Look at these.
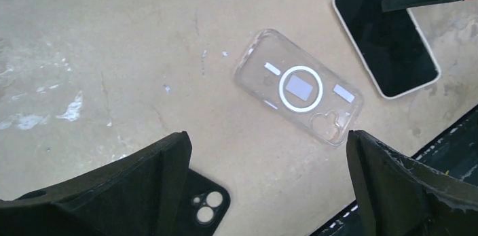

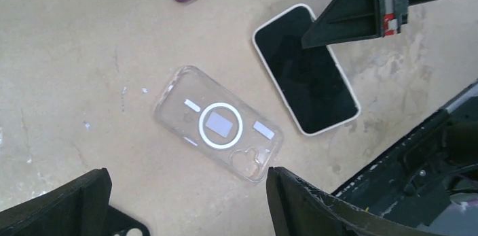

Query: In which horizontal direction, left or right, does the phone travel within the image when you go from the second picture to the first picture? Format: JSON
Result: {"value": "right"}
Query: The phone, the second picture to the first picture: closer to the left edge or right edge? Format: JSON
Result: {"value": "right edge"}
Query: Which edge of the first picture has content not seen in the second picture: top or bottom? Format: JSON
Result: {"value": "bottom"}
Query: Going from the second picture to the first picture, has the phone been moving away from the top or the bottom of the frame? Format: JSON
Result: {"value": "the bottom"}
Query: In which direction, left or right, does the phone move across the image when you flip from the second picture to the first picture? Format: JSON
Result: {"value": "right"}
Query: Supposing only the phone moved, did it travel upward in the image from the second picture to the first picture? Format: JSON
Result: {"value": "yes"}
